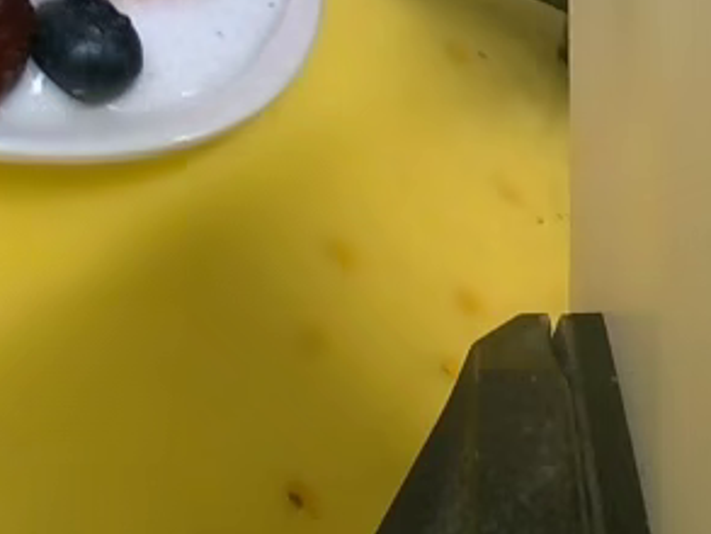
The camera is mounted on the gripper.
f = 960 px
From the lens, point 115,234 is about 0.132 metres away.
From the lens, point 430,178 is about 0.174 metres away.
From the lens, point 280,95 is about 0.164 metres away.
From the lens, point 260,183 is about 0.151 metres away.
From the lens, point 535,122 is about 0.203 metres away.
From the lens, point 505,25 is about 0.218 metres away.
